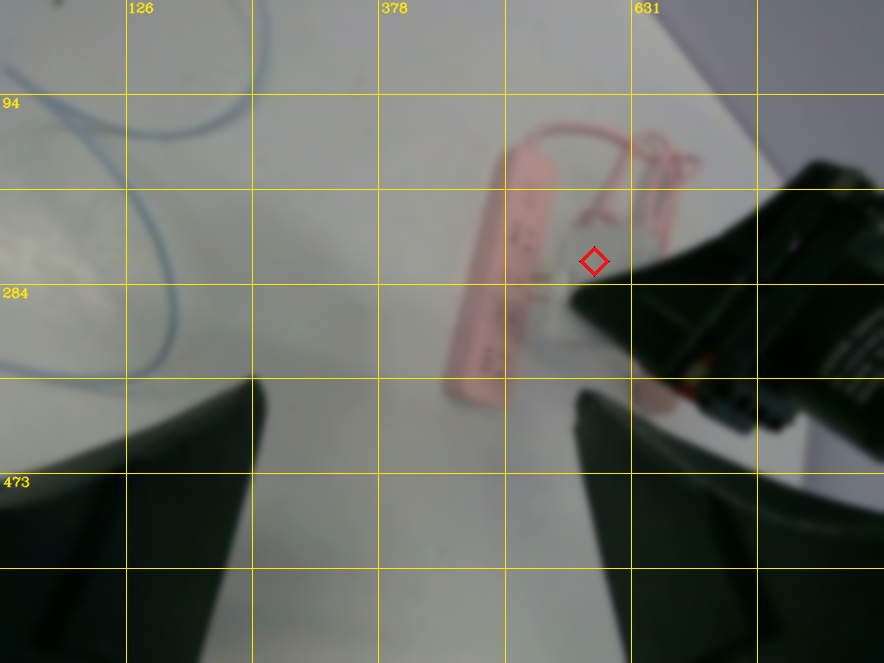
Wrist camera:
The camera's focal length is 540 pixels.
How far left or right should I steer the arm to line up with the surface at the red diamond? Right by 8.5 centimetres.
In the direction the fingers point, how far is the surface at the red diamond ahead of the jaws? 12.9 centimetres.
